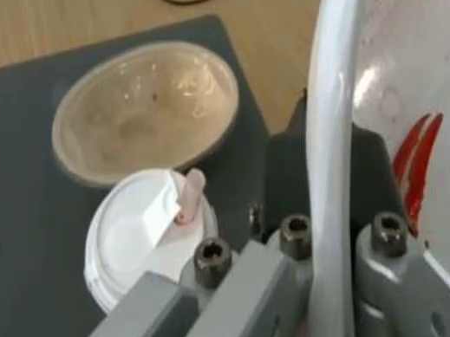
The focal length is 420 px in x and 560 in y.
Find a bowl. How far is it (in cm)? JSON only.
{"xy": [157, 106], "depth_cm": 55.0}
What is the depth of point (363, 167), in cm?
12.3
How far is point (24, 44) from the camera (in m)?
0.594
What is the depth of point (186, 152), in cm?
51.1
